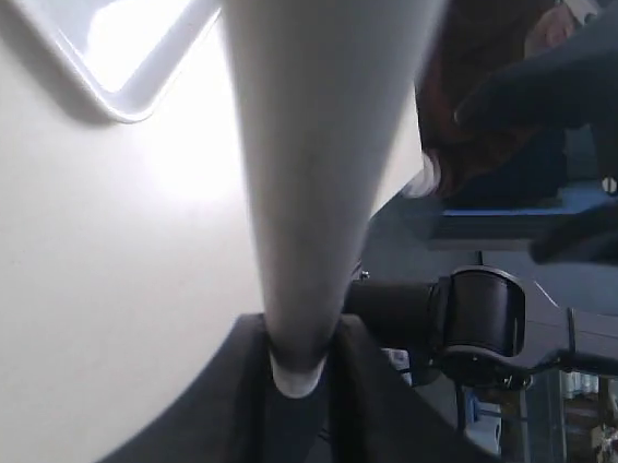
The distance from the surface at (590, 354) to the surface at (187, 265) is 300 mm.
From where the picture was taken, the surface at (110, 427) is about 303 mm away.
In this photo, of the surface at (319, 406) and the surface at (187, 265), the more distant one is the surface at (319, 406).
Between the surface at (405, 285) and the surface at (590, 354), the one lying at greater depth is the surface at (405, 285).
As the crow flies, the surface at (435, 348) to the surface at (110, 427) is 264 mm.
Seen from the camera, the surface at (435, 348) lies at a depth of 455 mm.
The surface at (228, 312) sits 402 mm from the camera.
